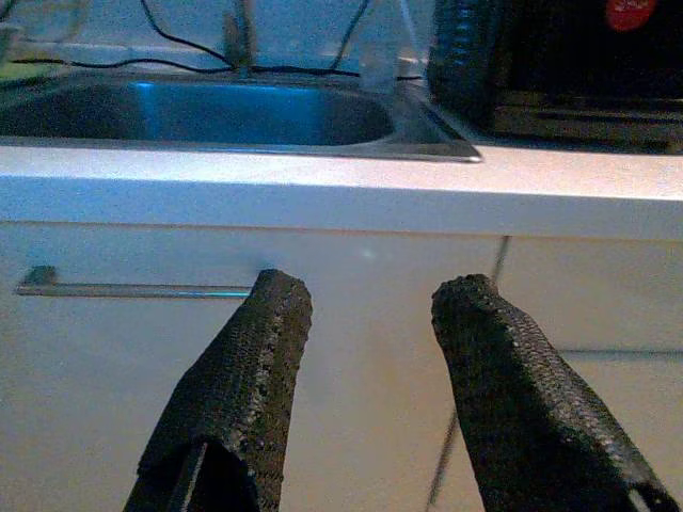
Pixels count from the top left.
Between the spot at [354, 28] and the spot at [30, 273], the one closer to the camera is the spot at [30, 273].
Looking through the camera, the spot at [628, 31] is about 18 inches away.
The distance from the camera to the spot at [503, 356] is 3 inches.
